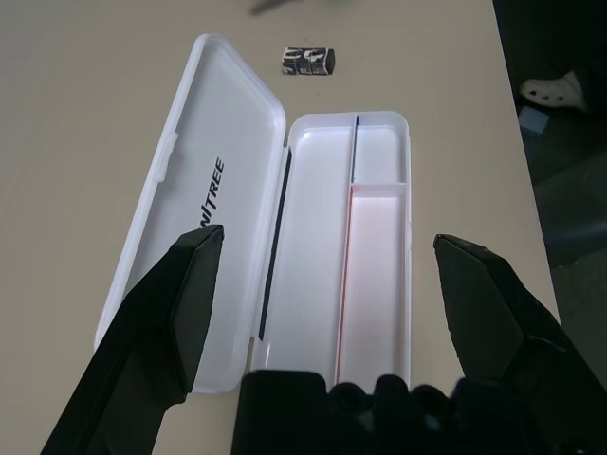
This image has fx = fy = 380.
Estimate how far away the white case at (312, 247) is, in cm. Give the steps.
Real span ≈ 15.4 cm
Endpoints: (142, 192), (411, 280)
Span in the image = √((411 − 142)² + (280 − 192)²) = 283 px
Depth = focal length × real span ÷ span in the image = 380 × 15.4 ÷ 283 = 20.7 cm
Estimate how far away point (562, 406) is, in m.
0.067
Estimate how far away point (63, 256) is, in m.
0.284
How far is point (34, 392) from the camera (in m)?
0.238
